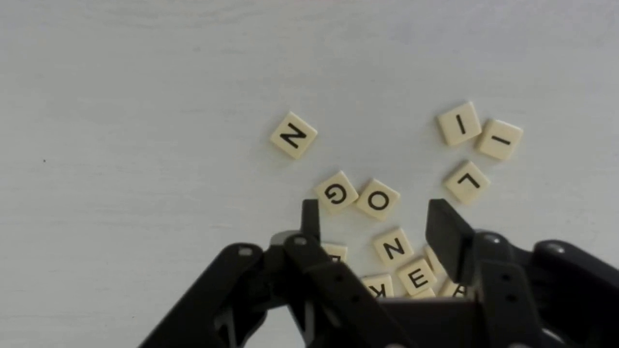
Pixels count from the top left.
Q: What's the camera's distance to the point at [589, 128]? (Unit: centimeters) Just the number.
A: 19.0
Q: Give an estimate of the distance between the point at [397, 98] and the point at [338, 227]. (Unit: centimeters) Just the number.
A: 7.8
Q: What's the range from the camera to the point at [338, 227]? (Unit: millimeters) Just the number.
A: 203
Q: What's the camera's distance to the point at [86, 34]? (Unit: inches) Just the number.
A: 6.8
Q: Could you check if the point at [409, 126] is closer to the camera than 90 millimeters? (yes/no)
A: no
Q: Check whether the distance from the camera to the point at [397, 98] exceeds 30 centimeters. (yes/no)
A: no
